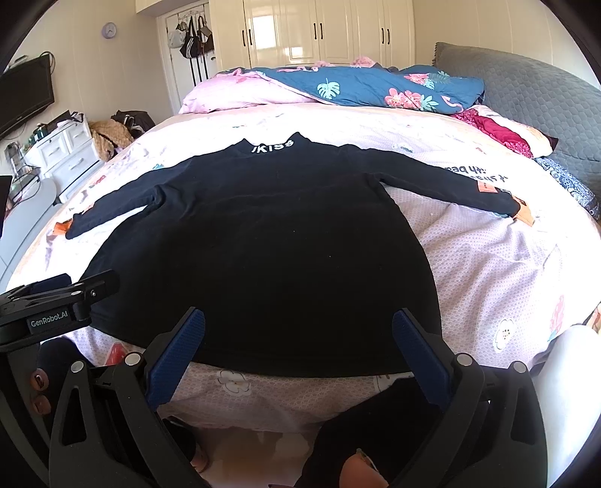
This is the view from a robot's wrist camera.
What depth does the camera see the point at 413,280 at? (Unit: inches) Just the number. 7.5
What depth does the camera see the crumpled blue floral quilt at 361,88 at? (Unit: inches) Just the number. 34.7
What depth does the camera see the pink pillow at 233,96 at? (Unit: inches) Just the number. 42.0
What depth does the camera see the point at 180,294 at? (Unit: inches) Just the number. 8.3
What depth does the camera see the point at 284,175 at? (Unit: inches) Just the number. 15.0
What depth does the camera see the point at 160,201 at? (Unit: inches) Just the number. 14.2
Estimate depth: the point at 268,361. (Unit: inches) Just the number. 6.6
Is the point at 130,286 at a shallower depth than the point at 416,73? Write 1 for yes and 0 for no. 1
